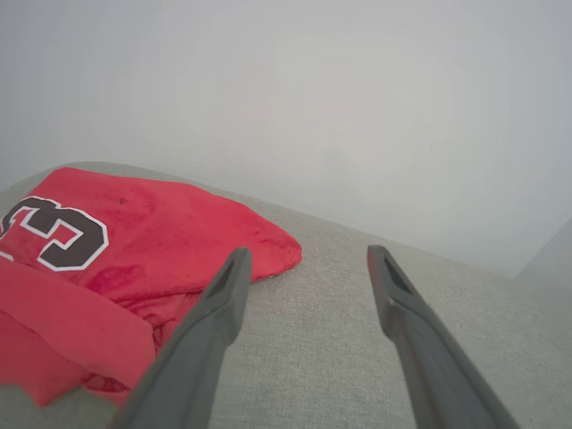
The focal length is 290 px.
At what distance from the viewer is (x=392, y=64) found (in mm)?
498

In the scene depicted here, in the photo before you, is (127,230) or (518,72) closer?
(127,230)

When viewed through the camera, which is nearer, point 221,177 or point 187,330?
point 187,330

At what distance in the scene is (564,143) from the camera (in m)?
0.556

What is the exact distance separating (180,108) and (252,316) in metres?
0.439

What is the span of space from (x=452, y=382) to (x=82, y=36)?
66.0 centimetres

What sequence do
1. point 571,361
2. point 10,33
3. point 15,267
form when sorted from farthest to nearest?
point 10,33 > point 571,361 > point 15,267

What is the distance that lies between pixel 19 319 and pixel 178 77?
0.461m

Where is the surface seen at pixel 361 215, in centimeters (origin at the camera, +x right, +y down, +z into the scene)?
(17.2, 0.2, 65.8)

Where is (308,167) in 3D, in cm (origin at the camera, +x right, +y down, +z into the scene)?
(4.8, -9.7, 60.4)

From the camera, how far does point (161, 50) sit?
0.500 m

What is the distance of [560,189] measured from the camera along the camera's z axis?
611 mm

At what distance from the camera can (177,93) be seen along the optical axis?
1.762 feet

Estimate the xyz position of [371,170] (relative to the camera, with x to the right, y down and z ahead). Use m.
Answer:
(0.180, -0.093, 0.603)

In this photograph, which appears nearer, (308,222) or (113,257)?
(113,257)

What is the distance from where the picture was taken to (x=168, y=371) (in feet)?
0.207

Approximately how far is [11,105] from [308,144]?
0.553 metres

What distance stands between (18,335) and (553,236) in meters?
0.980

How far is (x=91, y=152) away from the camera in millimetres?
604

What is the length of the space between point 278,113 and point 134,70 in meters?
0.258

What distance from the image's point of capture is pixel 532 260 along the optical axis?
719mm

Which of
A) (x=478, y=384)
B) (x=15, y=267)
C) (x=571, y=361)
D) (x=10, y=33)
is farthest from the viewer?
(x=10, y=33)

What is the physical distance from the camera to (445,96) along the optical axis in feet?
1.708
